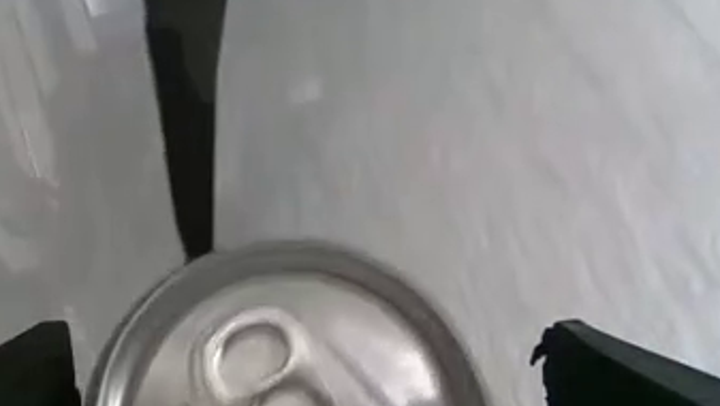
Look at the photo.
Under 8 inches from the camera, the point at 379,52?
no
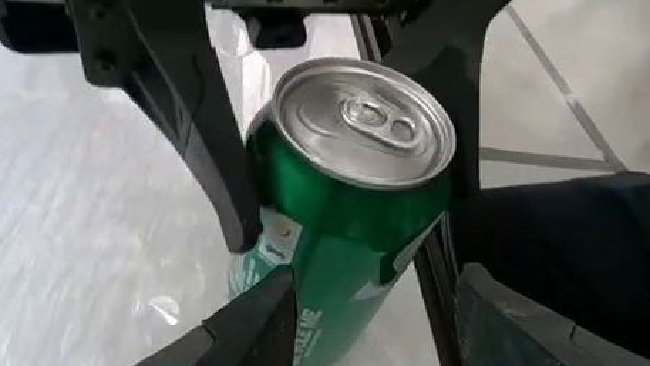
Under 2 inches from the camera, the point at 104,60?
no
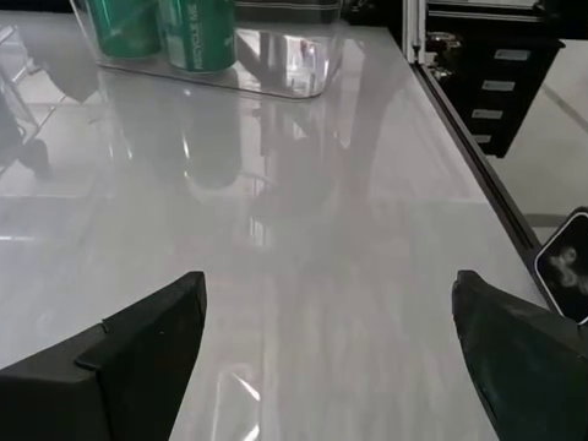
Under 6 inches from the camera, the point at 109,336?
yes
